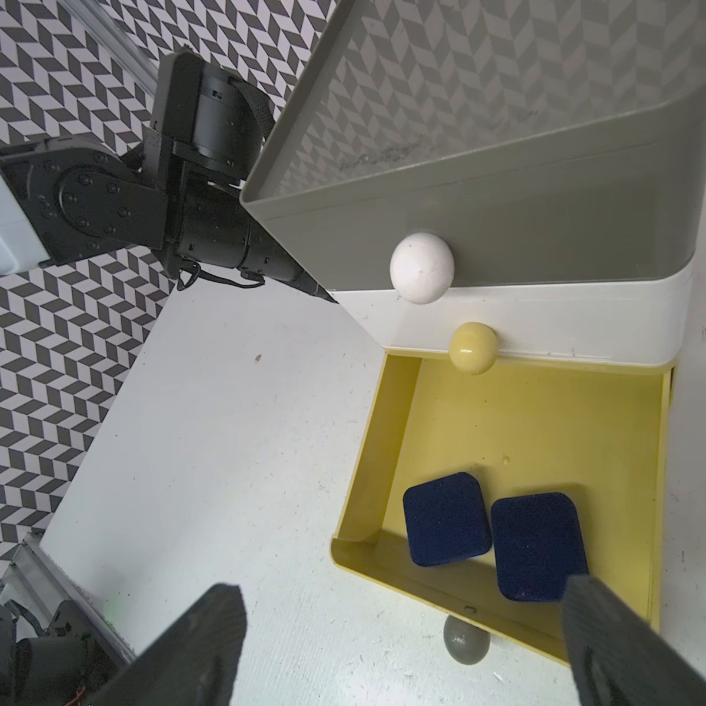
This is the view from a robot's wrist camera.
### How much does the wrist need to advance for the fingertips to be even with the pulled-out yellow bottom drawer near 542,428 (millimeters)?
181 millimeters.

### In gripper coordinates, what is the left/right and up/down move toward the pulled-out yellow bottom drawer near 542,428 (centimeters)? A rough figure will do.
11 centimeters to the right, then 8 centimeters down.

